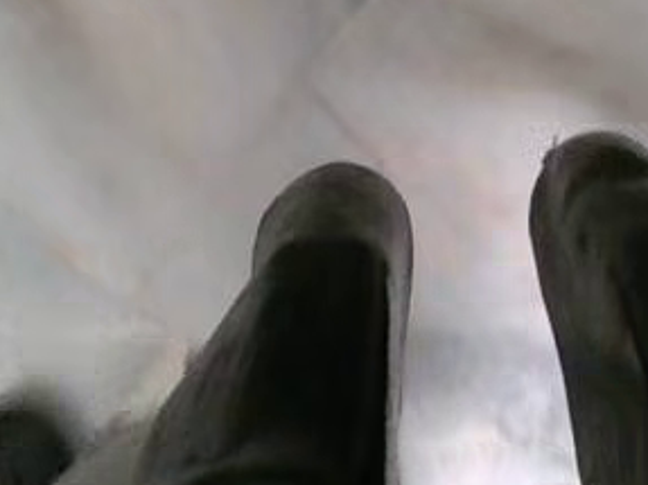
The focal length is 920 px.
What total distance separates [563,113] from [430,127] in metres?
0.090

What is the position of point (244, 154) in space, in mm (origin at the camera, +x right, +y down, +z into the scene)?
(-53, -60, 627)

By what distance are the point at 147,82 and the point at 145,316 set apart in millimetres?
160

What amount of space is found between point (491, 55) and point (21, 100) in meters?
0.319

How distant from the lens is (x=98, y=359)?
2.139ft

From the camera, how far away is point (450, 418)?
62.3 cm

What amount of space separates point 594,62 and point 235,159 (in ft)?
0.822

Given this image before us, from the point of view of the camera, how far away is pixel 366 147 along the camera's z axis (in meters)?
0.615

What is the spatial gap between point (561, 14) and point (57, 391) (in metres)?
0.431

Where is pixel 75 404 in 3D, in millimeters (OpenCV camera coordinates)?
(-171, 113, 658)

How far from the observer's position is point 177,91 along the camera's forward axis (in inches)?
24.86

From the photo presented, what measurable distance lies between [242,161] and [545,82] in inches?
8.30

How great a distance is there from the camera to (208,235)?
0.635 metres

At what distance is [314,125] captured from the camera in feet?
2.032

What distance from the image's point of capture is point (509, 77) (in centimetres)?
59.8

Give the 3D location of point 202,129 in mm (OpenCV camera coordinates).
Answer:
(-81, -76, 631)

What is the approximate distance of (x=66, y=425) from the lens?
65.7 centimetres

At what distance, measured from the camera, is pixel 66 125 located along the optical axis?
0.644m
